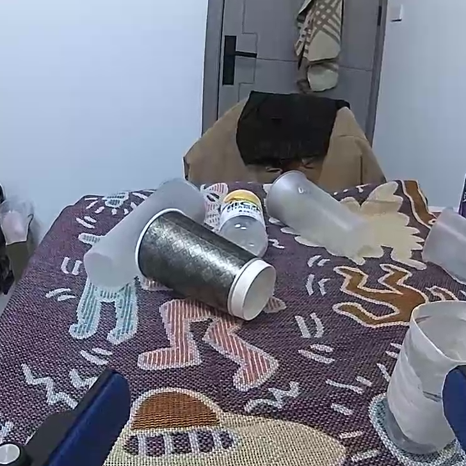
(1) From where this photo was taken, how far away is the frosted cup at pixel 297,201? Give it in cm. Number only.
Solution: 57.6
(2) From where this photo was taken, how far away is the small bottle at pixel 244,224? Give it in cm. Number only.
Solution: 49.3
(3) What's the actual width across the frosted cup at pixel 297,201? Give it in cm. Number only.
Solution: 7.3
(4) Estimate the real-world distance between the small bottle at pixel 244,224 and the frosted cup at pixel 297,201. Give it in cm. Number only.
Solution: 11.6
